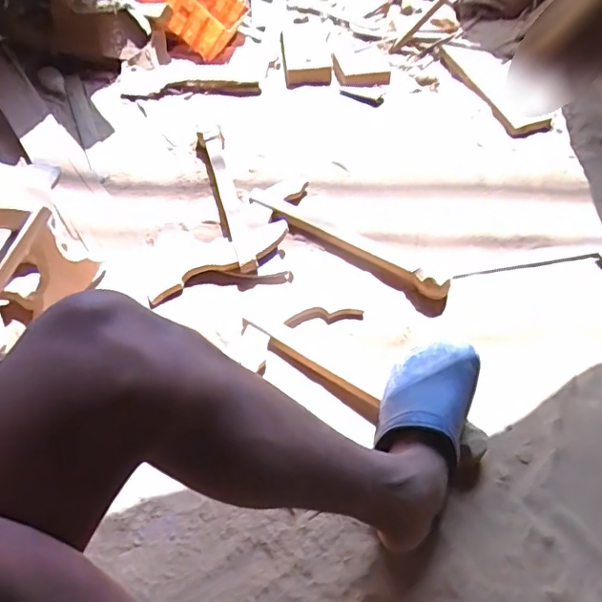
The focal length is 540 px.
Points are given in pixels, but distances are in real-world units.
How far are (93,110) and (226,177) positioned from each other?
0.385m

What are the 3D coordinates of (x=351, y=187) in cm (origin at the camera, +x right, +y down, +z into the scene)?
(9.4, -21.2, 101.0)

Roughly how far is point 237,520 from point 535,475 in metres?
0.398

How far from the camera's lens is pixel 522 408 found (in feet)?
2.523

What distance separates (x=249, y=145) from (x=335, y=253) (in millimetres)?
305

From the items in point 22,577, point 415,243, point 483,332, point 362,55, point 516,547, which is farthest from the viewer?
point 362,55

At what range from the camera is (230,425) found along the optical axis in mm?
397

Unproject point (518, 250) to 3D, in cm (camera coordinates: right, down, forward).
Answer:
(36.7, -8.5, 91.5)

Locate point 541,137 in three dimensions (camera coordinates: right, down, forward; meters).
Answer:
(0.470, -0.319, 1.059)

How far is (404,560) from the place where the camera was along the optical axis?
0.665m

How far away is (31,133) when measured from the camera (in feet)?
3.389

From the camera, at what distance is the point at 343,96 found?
1.141 meters

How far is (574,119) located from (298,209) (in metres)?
0.611

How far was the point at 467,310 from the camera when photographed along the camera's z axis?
0.852 metres

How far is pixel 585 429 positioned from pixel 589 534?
136mm

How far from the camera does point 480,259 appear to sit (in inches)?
35.73

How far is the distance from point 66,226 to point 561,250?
0.837 m

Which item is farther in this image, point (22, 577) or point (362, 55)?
point (362, 55)

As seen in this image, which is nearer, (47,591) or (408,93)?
(47,591)

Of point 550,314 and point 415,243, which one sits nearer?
point 550,314

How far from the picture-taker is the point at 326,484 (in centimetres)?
48.8

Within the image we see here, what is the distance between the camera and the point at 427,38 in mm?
1270

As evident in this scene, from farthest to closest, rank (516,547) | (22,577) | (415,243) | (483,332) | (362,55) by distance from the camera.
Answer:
(362,55)
(415,243)
(483,332)
(516,547)
(22,577)
